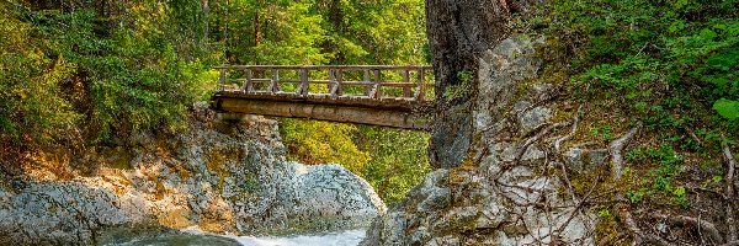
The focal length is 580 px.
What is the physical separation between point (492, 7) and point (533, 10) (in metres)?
0.48

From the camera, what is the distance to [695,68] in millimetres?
4207

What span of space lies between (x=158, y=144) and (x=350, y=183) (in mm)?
5895

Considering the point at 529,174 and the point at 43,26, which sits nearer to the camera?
the point at 529,174

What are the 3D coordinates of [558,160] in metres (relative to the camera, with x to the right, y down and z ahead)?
(1.38, 0.27, 4.22)

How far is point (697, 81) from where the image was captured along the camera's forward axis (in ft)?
14.0

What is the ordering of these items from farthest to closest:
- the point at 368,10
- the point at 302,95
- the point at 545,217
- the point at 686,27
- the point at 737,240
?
1. the point at 368,10
2. the point at 302,95
3. the point at 686,27
4. the point at 545,217
5. the point at 737,240

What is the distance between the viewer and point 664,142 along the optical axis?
390cm

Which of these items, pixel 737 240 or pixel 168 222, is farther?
pixel 168 222

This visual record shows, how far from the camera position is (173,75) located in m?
11.9

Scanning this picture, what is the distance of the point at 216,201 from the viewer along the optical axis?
1491 centimetres

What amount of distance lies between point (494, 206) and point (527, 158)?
0.55 m

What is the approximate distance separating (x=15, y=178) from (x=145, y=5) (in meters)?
4.15

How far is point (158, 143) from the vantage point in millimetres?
14500

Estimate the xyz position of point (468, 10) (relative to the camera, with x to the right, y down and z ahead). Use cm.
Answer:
(119, -135, 696)

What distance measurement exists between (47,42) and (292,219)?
863cm

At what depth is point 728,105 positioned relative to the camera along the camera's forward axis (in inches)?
131

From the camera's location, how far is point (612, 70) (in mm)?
4699

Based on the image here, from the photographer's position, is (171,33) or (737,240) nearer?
(737,240)

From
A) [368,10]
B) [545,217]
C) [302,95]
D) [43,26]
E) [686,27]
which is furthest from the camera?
[368,10]

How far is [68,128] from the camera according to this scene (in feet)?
36.9

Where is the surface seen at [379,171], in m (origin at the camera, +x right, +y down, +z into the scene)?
(0.43, 2.01, 24.00)

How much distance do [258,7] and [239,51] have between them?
9.64 feet
